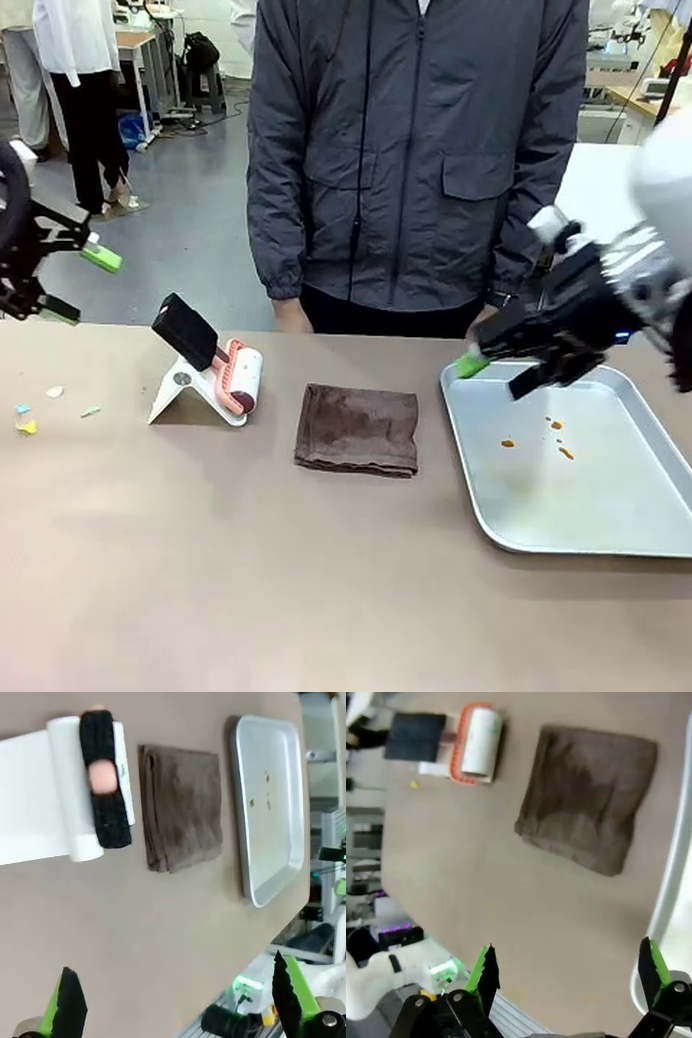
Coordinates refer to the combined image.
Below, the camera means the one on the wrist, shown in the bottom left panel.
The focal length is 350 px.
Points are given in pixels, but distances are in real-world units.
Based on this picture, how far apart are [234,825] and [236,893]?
12.4 cm

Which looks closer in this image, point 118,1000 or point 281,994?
point 281,994

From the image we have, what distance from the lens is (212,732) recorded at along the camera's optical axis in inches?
21.01

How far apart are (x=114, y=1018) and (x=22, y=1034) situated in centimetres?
34.6

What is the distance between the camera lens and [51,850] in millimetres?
273

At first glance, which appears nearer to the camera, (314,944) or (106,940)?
(106,940)

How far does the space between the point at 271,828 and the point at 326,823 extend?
128.4 cm

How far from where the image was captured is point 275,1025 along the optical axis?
1136 mm

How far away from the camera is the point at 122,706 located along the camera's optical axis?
38.8 centimetres

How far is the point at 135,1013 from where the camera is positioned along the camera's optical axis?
0.444 meters

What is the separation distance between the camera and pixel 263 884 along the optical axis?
71.3 cm

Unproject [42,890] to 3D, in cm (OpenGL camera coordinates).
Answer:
(-12.9, -2.4, -32.9)

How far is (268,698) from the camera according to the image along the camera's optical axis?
2.277 feet

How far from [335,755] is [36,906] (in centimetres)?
195.2

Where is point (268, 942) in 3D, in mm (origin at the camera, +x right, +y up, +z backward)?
(222, -177, -776)

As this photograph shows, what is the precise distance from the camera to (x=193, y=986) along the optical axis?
54.8 cm

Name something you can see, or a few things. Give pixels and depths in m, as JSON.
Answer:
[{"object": "roller", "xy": [96, 777], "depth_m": 0.192}]

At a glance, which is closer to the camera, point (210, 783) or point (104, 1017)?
point (104, 1017)
